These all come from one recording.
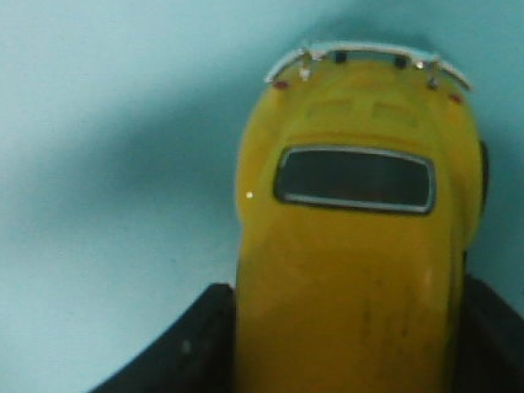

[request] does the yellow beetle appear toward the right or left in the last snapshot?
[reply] Right.
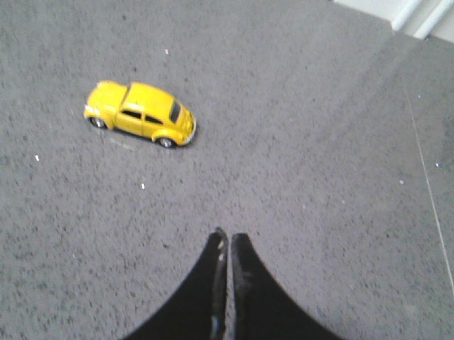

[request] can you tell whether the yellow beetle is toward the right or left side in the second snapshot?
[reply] Left.
